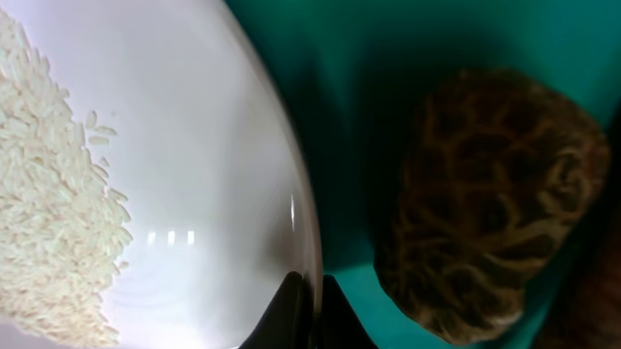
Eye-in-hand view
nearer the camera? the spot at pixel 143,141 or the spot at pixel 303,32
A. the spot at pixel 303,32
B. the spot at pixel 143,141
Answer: A
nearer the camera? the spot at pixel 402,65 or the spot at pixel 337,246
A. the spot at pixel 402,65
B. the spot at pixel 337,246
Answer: A
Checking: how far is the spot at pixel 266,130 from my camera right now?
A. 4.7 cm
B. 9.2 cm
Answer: B
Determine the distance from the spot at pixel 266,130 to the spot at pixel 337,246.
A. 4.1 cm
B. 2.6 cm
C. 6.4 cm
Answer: A
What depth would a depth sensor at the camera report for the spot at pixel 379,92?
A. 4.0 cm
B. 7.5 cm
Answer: B
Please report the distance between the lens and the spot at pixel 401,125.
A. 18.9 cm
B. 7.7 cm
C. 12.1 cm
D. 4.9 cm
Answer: B
